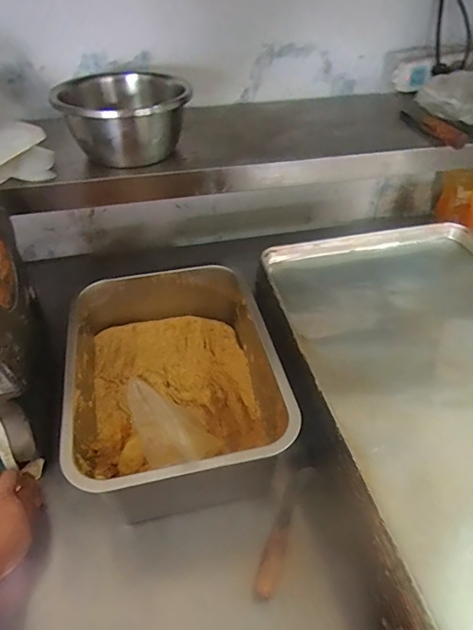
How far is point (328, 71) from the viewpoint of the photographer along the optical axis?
2.854 ft

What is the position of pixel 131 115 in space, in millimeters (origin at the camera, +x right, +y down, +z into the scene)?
(-140, -265, 580)

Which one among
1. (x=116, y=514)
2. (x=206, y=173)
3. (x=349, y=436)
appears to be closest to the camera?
(x=349, y=436)

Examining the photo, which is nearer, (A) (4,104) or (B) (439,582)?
(B) (439,582)

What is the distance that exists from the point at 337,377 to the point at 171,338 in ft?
0.935

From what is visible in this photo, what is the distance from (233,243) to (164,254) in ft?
0.567

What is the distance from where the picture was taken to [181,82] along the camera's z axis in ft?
2.124

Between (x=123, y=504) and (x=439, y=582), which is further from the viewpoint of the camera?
(x=123, y=504)

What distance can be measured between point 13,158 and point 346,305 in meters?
0.538

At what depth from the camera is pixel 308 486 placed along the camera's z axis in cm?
56.3

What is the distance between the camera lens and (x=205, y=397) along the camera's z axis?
2.132ft

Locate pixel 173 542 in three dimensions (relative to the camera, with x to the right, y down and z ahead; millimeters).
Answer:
(-80, 288, 552)

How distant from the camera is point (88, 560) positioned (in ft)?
1.770

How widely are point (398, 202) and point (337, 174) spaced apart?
0.489 m

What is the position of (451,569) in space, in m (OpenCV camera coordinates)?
(0.205, 0.243, 0.416)

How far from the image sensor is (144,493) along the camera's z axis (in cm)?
56.6

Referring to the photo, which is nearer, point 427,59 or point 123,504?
point 123,504

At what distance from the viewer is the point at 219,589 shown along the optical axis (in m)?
0.522

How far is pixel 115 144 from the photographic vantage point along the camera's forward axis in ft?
1.994

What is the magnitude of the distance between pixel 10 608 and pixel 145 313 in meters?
0.422

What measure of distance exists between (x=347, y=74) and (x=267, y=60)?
175 millimetres

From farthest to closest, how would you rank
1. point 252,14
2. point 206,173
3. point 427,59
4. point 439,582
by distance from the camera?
1. point 427,59
2. point 252,14
3. point 206,173
4. point 439,582

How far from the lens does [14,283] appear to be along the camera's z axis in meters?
0.523
